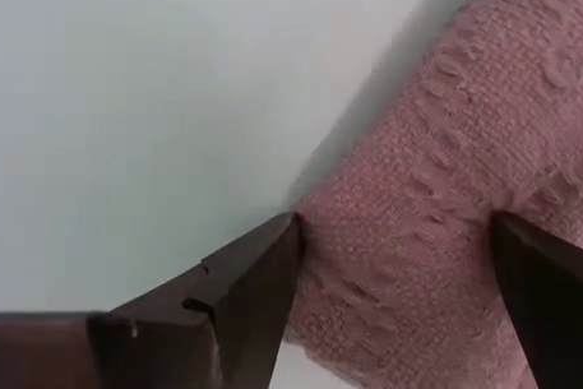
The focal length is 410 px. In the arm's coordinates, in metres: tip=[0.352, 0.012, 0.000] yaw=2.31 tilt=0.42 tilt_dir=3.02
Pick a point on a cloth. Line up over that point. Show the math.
Cloth: pixel (570, 119)
Going straight down, the gripper lands at: (391, 231)
Gap right in the image ~ 0.046 m
Gap up in the image ~ 0.030 m
Image right, in the arm's axes = (cos(yaw), sin(yaw)) = (cos(2.31), sin(2.31)) = (-0.674, 0.739)
Image up, in the arm's axes = (-sin(yaw), cos(yaw)) = (-0.739, -0.674)
Move = gap right * image right + gap up * image up = 0.046 * (-0.674, 0.739) + 0.030 * (-0.739, -0.674) = (-0.053, 0.014) m
Goal = tip + move = (0.352, 0.012) + (-0.053, 0.014) = (0.299, 0.026) m
Length of the move = sqrt((-0.053)**2 + 0.014**2) = 0.055 m
Lined up already (within 0.02 m)? 0.055 >= 0.02, so no
